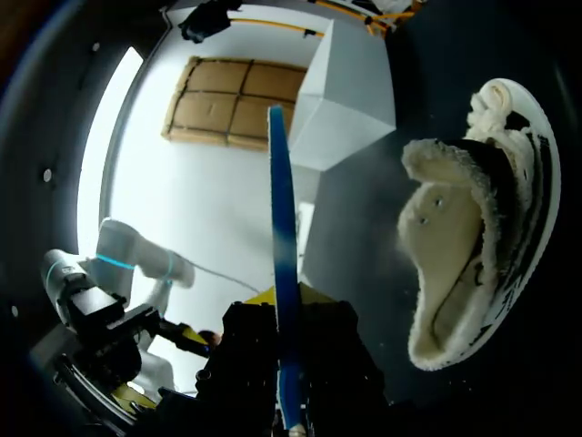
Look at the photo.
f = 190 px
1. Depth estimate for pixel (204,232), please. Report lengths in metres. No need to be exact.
1.4 metres
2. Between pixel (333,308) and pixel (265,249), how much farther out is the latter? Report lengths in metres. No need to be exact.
1.4 metres
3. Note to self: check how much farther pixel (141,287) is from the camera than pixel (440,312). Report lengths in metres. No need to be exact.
1.2 metres
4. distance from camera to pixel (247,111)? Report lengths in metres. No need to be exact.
1.3 metres
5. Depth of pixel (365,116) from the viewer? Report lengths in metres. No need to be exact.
0.3 metres
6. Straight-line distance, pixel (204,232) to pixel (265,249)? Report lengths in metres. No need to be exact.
0.5 metres
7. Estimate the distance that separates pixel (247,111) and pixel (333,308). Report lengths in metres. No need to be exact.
1.5 metres
